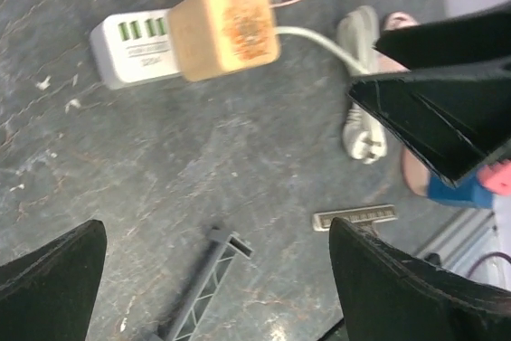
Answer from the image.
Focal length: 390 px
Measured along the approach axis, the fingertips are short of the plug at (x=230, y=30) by 6.4 in.
